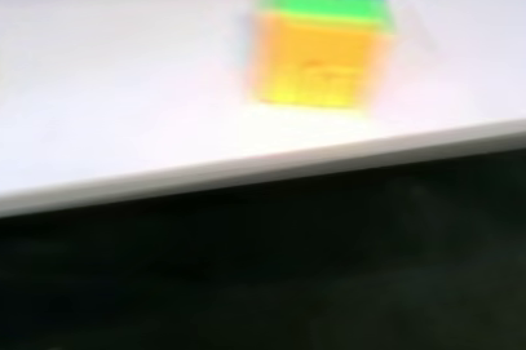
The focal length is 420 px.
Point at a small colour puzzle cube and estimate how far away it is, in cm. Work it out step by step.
Position in the image: (325, 30)
Edges: (257, 50), (380, 50)
Apparent span = 380 - 257 = 123 px
Physical span: about 5.5 cm
Distance = focal length * physical span / apparent span = 420 * 5.5 / 123 = 18.8 cm
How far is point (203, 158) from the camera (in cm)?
19.1
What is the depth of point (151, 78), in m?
0.217
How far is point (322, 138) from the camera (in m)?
0.208
